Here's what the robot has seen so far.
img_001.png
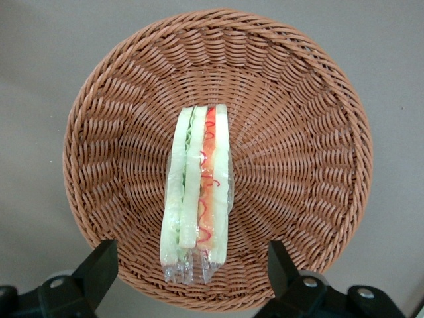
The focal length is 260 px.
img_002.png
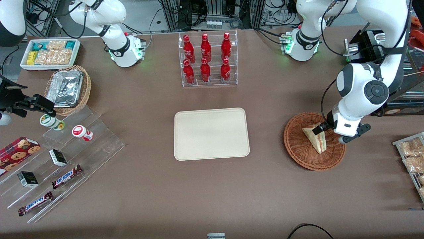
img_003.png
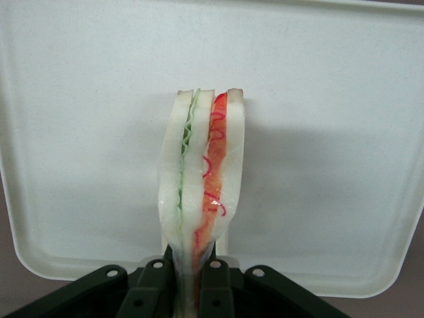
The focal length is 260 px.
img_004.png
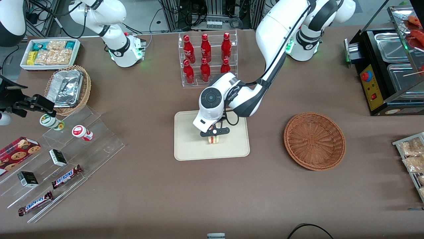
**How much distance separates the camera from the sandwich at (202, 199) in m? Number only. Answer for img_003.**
0.128

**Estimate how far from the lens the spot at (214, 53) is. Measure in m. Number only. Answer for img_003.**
0.202

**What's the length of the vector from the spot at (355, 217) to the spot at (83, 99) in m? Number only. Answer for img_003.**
0.269

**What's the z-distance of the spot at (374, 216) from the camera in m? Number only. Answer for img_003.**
0.246

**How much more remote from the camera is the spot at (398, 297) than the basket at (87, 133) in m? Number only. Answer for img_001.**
0.074

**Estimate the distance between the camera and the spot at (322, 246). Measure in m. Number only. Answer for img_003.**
0.256

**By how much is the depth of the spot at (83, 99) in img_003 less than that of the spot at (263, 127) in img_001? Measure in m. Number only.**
0.059

